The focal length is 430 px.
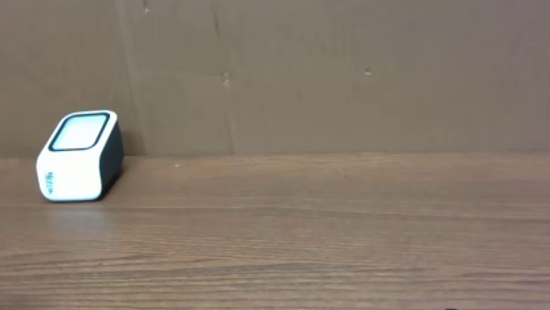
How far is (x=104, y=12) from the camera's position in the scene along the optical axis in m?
0.599

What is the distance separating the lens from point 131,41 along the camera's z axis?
61.0cm

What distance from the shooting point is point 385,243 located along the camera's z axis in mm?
427

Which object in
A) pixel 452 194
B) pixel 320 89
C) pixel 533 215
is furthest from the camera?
pixel 320 89

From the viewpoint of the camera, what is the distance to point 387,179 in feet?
1.791

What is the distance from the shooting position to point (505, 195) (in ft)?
1.626

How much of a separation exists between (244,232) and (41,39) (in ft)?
1.486

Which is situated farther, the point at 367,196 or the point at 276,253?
the point at 367,196

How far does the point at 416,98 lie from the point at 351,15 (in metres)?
0.138

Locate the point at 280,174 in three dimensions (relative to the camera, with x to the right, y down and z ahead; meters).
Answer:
(0.006, 0.026, 0.582)

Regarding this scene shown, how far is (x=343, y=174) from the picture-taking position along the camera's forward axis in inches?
22.39

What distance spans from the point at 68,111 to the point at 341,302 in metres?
0.542

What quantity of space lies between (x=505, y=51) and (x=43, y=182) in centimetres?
60.1

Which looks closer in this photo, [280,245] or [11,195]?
[280,245]

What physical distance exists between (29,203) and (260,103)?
34.9cm

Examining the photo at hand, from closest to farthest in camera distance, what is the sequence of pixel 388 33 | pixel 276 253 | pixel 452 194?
pixel 276 253 → pixel 452 194 → pixel 388 33

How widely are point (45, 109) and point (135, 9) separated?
9.56 inches

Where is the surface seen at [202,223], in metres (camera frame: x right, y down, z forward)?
(-0.083, 0.077, 0.479)

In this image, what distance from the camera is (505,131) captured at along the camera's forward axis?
1.936 ft

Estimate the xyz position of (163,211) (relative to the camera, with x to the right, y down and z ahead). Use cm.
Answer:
(-13.6, 6.9, 51.0)

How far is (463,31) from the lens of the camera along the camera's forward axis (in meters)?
0.548

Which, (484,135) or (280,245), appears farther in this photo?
(484,135)

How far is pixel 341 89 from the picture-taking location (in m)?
0.596
